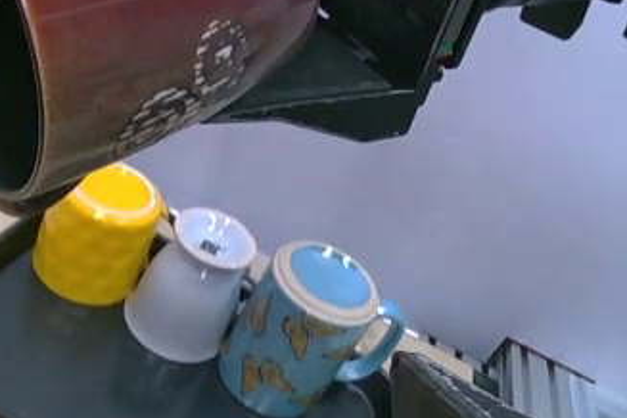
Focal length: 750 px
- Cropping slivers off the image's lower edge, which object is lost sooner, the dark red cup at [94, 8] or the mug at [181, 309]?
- the mug
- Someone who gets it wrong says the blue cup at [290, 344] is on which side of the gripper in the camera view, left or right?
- left
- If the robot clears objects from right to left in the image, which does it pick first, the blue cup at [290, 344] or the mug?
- the blue cup
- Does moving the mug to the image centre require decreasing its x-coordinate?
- no
